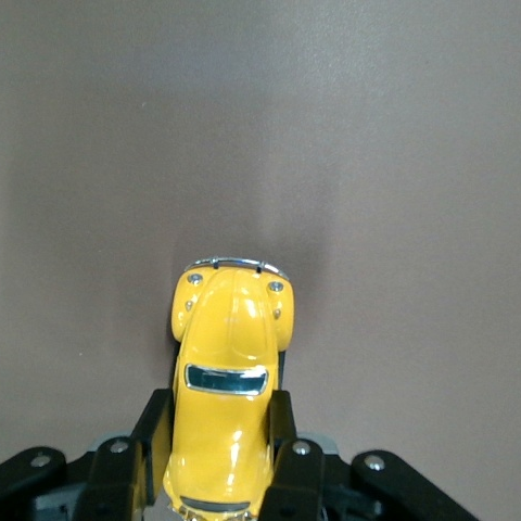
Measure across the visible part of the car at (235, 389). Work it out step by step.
Physical size ≈ 3.5 cm
Edge pixels: (172, 387), (272, 391)
Size in pixels = √((272 − 172)² + (391 − 387)²) = 100 px
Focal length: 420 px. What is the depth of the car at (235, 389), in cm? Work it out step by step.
Distance from the camera = focal length × physical size / size in pixels = 420 × 3.5 / 100 = 14.7 cm
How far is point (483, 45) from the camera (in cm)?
18.4
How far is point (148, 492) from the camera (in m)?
0.124
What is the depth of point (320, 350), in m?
0.183
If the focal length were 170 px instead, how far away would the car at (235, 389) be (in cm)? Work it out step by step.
Distance from the camera = focal length × physical size / size in pixels = 170 × 3.5 / 100 = 6.0 cm
